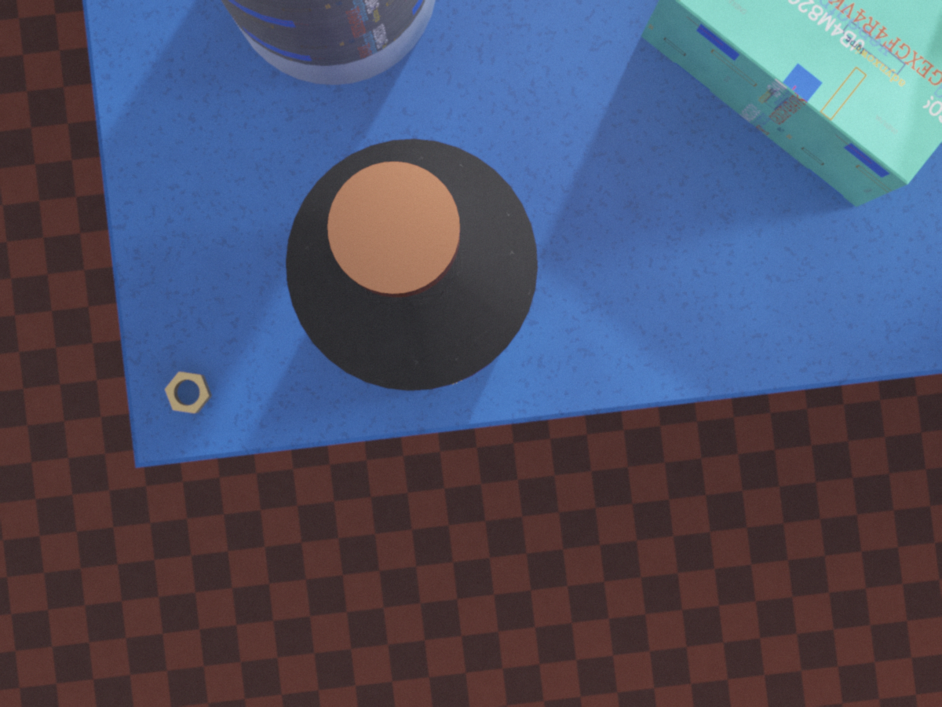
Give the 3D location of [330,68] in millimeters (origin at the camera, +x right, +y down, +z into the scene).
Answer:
(-56, -114, 622)

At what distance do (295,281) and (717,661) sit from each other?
1.09 meters

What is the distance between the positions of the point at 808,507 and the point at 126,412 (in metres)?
0.65

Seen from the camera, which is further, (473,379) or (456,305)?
(473,379)

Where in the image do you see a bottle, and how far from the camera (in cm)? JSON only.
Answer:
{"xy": [409, 264], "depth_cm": 35.3}

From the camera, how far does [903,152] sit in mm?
578

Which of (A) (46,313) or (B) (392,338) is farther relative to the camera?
(A) (46,313)

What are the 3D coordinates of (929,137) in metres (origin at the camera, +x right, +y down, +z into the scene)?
(0.170, -0.080, 0.578)

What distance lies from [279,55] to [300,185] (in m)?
0.06

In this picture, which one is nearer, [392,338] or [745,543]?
[392,338]

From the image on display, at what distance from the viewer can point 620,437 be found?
1.47 m

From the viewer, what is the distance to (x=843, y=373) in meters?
0.65

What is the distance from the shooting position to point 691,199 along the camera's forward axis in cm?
65.5

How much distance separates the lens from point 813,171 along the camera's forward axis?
65.3 centimetres

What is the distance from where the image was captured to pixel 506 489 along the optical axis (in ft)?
4.81

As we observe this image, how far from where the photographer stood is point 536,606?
4.804 ft

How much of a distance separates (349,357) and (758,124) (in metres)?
0.26

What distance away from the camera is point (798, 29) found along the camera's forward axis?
579 millimetres
